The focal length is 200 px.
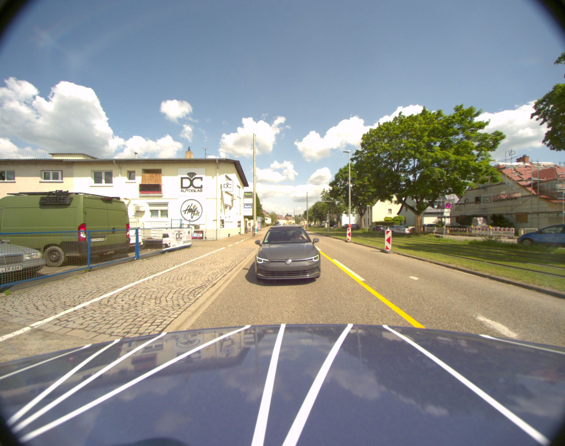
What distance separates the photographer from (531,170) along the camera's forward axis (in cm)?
2263

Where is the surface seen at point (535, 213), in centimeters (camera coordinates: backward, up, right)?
(-2229, 131, 2827)

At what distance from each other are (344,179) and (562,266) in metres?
31.9

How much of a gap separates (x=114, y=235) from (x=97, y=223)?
84cm

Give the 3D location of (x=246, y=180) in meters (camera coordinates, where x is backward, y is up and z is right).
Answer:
(-27.47, 6.18, -5.19)

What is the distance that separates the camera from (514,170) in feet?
87.9

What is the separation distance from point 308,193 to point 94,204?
158 feet

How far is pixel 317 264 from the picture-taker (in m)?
5.20

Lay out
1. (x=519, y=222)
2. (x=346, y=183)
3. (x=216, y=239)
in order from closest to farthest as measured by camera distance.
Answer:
(x=216, y=239)
(x=519, y=222)
(x=346, y=183)

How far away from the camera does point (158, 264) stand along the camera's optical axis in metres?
7.88

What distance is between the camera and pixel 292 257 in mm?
5005

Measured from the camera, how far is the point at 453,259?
9180mm

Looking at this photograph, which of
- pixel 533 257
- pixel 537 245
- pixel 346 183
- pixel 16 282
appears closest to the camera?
pixel 16 282

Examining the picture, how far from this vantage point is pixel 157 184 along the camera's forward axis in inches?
696

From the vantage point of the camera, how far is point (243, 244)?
15.7 metres

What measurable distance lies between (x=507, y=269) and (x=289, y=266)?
8.01 m

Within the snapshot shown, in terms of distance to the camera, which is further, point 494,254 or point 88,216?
point 494,254

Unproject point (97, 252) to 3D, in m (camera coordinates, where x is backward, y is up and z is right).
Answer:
(-6.28, -0.87, -5.88)

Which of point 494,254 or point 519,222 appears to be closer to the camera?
point 494,254

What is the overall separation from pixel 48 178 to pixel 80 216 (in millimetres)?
21473

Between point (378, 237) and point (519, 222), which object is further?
point (519, 222)

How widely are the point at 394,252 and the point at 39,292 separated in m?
13.2

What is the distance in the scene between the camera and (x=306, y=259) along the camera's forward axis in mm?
4934
